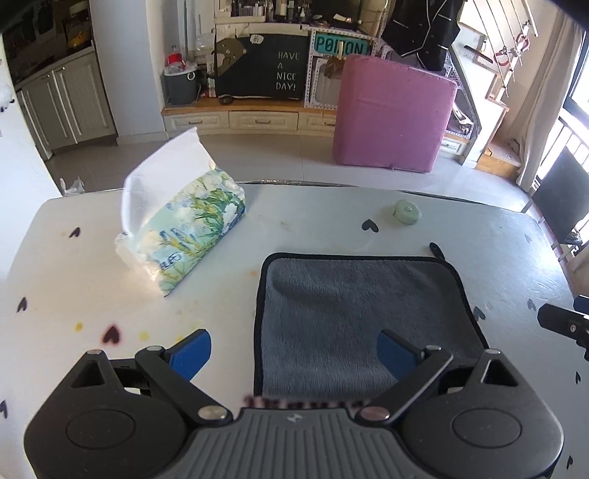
Between the grey plush towel located at (361, 306) and the small pale green round case located at (407, 212), the one that lies farther from the camera is the small pale green round case.
The estimated distance from the white table located at (92, 295) to the soft tissue pack located at (180, 235) is 17.3 cm.
The image puts the white table located at (92, 295) at a depth of 31.5 cm.
The range offset of the spot at pixel (306, 253) beyond the soft tissue pack located at (180, 235) is 8.0 cm.
From the camera's viewpoint, the farther of the spot at pixel (230, 372) and the spot at pixel (126, 115) is the spot at pixel (126, 115).
The spot at pixel (183, 276) sits 33.3 cm from the camera.
Seen from the camera, the spot at pixel (415, 378) lies at a depth of 7.6 cm.
Between the spot at pixel (508, 139) and the spot at pixel (263, 59), the one that comes first in depth is the spot at pixel (263, 59).
